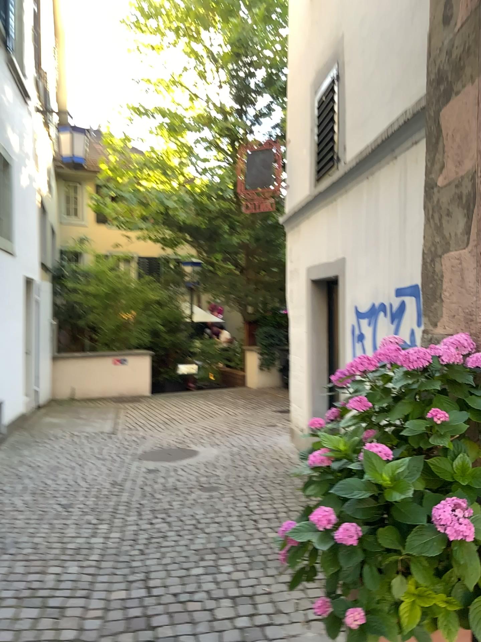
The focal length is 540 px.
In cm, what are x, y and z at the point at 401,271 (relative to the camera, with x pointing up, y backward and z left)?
(28, -349, -105)

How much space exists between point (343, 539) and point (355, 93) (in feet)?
12.7

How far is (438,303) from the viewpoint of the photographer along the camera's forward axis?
231 centimetres

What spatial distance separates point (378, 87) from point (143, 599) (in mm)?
3654

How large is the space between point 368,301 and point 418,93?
1563 millimetres

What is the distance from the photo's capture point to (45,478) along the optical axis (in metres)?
4.82

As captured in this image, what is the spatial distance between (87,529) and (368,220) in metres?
3.03

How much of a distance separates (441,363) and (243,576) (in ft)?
6.12

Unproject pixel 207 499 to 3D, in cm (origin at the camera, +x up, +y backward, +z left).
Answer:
(-149, -432, 25)

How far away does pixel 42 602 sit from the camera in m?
2.71

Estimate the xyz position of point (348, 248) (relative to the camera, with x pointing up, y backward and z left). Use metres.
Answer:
(0.57, -4.68, -0.95)

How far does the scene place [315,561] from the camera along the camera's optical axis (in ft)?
6.05

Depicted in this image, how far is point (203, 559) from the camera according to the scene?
3170 millimetres

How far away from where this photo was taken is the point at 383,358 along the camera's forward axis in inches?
73.8

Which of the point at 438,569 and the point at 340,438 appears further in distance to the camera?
the point at 340,438

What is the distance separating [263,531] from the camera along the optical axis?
3580 mm

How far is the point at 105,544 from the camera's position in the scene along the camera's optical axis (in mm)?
3418

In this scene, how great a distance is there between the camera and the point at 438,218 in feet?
7.58

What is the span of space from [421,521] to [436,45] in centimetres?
190

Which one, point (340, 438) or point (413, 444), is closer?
point (413, 444)
